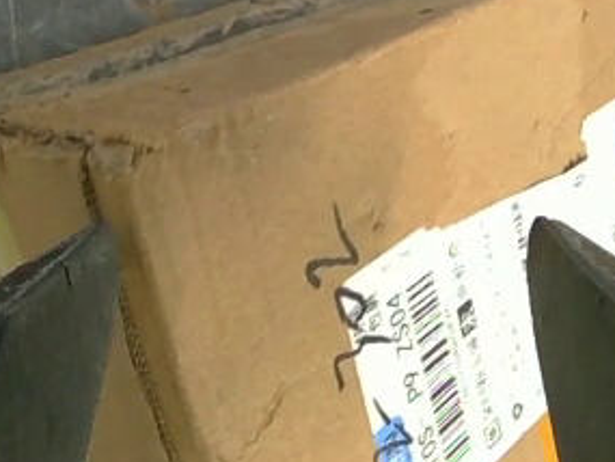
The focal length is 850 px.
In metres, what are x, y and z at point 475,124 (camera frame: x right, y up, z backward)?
(0.043, 0.027, -0.213)

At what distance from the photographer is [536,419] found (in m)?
0.250

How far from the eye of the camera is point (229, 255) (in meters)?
0.170

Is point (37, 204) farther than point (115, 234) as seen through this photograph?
Yes

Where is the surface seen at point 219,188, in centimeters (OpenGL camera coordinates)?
(-1.7, 0.8, -16.4)

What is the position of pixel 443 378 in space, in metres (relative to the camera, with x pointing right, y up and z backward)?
(0.034, -0.037, -0.218)

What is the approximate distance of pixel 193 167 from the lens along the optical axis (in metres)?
0.158

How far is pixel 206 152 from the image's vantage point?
160 millimetres

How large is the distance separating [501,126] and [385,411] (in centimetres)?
7.8

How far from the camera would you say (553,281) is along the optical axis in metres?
0.132

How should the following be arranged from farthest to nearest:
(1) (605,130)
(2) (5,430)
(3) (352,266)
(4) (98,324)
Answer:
(1) (605,130)
(3) (352,266)
(4) (98,324)
(2) (5,430)

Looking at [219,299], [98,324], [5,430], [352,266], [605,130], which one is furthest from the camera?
[605,130]

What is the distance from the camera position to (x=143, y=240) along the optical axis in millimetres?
153

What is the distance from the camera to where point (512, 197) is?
0.228m

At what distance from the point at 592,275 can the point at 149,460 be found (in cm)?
10.2

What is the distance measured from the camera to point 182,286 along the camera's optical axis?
0.162 m

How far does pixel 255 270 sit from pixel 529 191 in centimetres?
9.5

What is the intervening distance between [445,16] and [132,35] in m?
0.137

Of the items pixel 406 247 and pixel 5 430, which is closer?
pixel 5 430

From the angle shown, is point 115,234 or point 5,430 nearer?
point 5,430

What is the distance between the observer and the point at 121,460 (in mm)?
190

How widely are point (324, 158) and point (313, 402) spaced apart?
5.3 centimetres

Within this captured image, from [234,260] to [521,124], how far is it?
97 millimetres
